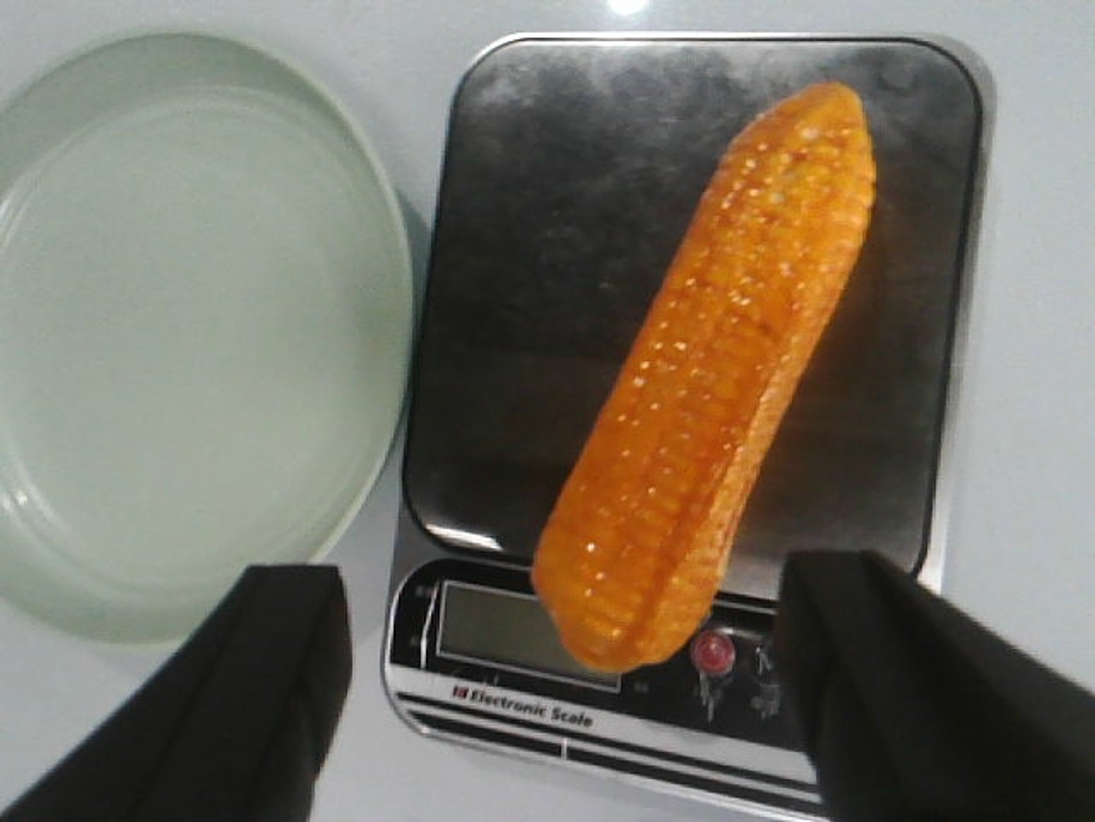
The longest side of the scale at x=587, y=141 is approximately 20 centimetres.
